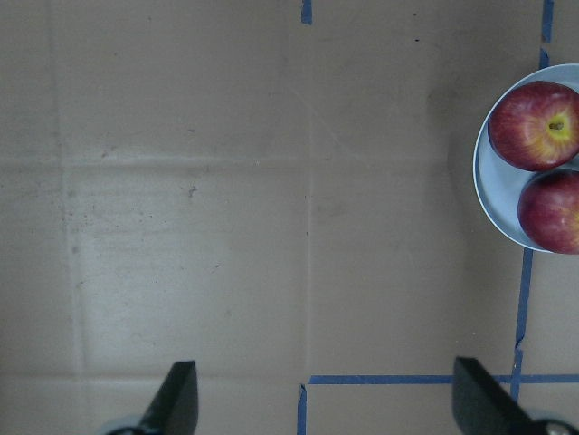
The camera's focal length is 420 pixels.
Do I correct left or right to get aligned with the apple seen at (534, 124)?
Right.
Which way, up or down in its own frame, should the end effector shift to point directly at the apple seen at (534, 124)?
Up.
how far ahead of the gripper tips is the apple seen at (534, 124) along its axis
0.210 metres.
